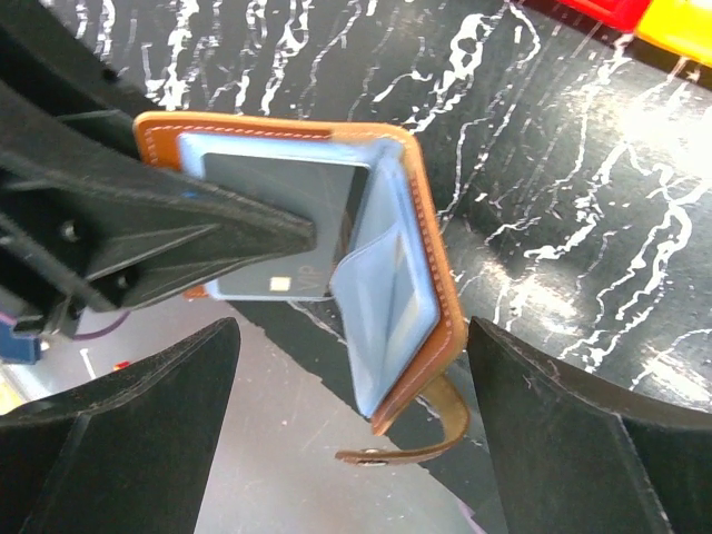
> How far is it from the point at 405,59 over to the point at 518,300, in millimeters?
208 millimeters
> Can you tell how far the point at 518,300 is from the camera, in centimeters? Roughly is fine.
33 centimeters
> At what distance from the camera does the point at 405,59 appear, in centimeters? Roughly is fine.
34 centimeters
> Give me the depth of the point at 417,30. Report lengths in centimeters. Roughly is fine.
33 centimeters
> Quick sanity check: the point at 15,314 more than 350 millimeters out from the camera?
no
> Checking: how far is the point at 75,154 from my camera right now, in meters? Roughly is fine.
0.12 meters
